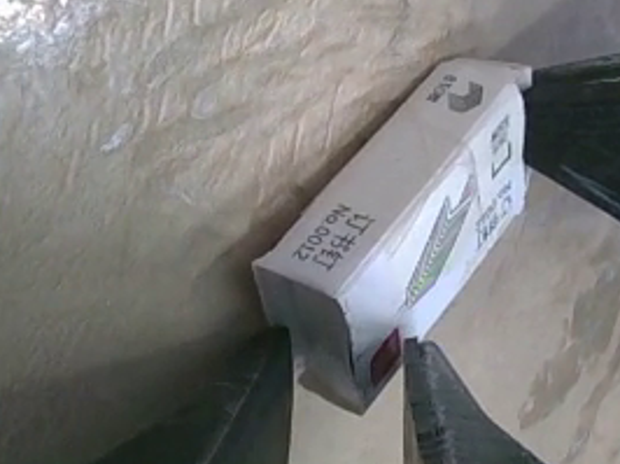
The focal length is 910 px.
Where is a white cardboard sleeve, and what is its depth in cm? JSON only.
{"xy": [383, 252], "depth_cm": 13.6}
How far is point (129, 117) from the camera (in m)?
0.113
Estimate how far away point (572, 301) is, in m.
0.257
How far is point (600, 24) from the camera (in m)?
0.211
